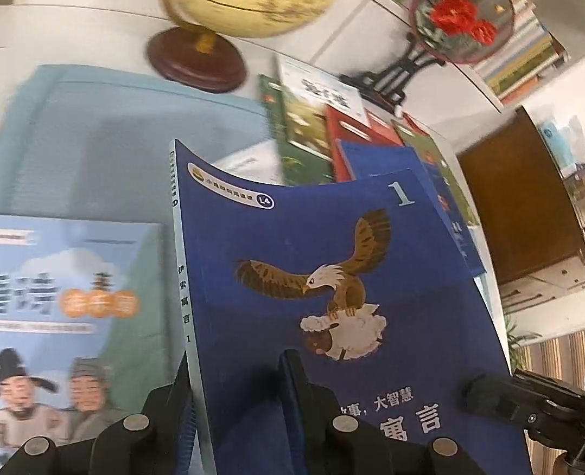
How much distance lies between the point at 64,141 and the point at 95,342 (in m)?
0.18

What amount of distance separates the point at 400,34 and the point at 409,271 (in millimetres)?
516

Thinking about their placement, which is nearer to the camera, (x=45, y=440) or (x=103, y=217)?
(x=45, y=440)

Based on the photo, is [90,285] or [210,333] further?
[90,285]

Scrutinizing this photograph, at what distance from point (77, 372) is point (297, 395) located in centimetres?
17.2

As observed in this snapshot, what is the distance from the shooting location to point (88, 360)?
181 millimetres

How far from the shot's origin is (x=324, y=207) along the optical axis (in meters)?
0.19

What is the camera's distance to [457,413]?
13.0 centimetres

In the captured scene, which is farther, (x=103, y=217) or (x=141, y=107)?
(x=141, y=107)

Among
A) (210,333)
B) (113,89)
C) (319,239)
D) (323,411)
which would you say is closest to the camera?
(323,411)

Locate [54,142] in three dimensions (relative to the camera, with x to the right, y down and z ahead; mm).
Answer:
(-203, -91, 230)

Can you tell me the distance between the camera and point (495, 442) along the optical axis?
0.397 feet

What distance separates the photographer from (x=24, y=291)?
171 millimetres

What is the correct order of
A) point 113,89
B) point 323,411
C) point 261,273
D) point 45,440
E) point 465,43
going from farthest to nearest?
point 465,43 > point 113,89 > point 261,273 > point 323,411 > point 45,440

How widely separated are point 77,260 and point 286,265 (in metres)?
0.16

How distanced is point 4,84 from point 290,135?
1.104 feet

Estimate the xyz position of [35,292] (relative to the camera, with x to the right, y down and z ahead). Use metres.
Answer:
(-0.175, 0.034, 0.176)

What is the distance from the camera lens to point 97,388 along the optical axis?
17.8 centimetres

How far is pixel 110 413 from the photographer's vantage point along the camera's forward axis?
175mm

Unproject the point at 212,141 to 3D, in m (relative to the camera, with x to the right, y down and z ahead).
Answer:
(-0.079, -0.100, 0.326)

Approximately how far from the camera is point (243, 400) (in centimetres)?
11.0

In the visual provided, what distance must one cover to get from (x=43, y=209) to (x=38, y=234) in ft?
0.08

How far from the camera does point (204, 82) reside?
361 millimetres
